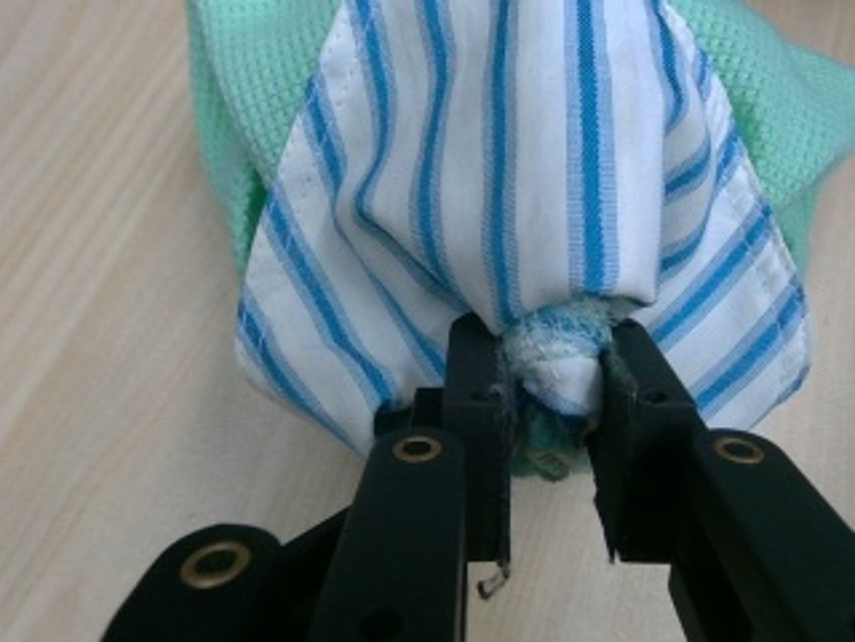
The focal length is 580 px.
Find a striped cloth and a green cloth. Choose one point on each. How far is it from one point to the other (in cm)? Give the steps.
Striped cloth: at (517, 183), depth ≈ 8.4 cm
Green cloth: at (805, 100), depth ≈ 11.2 cm
Gap in the image plane ≈ 6.2 cm
Depth gap = 11.2 - 8.4 = 2.8 cm
Total distance = √(gap in the image plane² + depth gap²) = √(6.2² + 2.8²) = 6.8 cm
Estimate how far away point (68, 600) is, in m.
0.132
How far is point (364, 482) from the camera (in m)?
0.065
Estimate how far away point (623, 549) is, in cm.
7.8
